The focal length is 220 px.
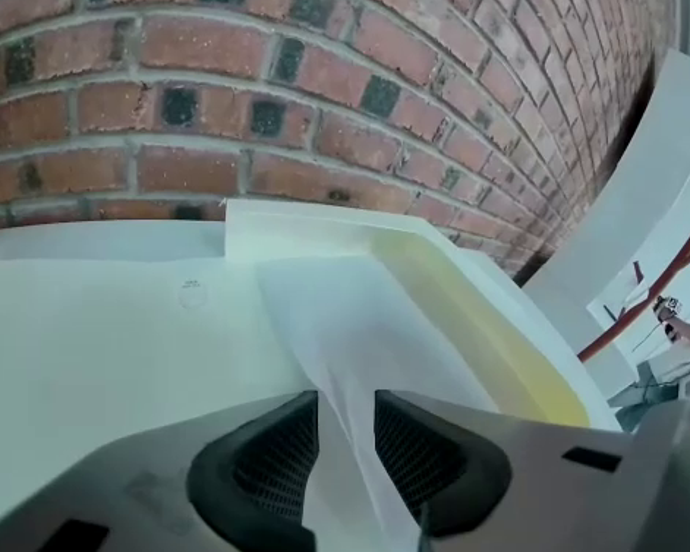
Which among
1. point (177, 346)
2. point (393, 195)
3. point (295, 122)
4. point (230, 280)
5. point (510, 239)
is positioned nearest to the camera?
point (177, 346)

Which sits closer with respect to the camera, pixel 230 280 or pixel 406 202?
pixel 230 280

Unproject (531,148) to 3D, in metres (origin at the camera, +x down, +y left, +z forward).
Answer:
(-0.262, -0.376, 0.336)

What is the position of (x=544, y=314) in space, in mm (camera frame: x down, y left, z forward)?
(150, -815, 717)

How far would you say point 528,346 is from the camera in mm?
145

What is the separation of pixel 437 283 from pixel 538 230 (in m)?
0.736

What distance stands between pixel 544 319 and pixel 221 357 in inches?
20.34

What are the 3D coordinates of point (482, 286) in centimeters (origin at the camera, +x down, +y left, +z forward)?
(0.9, -12.7, 18.5)

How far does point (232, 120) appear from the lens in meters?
0.171

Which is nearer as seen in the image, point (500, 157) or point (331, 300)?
point (331, 300)

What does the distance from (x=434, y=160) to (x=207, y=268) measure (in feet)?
1.043

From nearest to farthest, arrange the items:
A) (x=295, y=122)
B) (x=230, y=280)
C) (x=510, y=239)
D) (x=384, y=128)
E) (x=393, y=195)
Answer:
(x=230, y=280)
(x=295, y=122)
(x=384, y=128)
(x=393, y=195)
(x=510, y=239)

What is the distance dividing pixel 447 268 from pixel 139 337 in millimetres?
254

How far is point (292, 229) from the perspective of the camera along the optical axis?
17.8 cm

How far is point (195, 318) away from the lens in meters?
0.133

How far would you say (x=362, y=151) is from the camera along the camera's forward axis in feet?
0.804

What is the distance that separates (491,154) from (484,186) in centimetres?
6.7

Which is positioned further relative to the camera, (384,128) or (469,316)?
(384,128)

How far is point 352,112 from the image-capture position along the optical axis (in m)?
0.207

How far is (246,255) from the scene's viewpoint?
0.589 feet

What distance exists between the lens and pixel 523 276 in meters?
0.925

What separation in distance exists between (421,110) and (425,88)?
0.089ft

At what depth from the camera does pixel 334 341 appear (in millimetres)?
139
